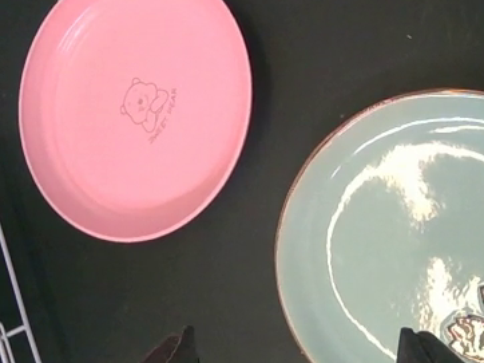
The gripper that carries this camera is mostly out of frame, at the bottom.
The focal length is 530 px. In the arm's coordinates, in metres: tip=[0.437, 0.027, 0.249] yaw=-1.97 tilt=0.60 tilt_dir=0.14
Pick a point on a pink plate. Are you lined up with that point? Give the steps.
Pink plate: at (135, 95)
Spot straight below the gripper: (423, 250)
Offset right in the image ≈ -0.209 m
Offset up in the image ≈ 0.110 m
Image right, in the arm's axes = (cos(yaw), sin(yaw)) = (cos(-1.97), sin(-1.97)) = (-0.389, -0.921)
Image up, in the arm's axes = (-sin(yaw), cos(yaw)) = (0.921, -0.389)
Move = offset right * image right + offset up * image up = -0.209 * (-0.389, -0.921) + 0.110 * (0.921, -0.389) = (0.183, 0.150) m
New position = tip + move = (0.437, 0.027) + (0.183, 0.150) = (0.620, 0.177) m
Distance to move = sqrt(0.183^2 + 0.150^2) = 0.237 m
Lined up (within 0.02 m)? 0.237 >= 0.02, so no
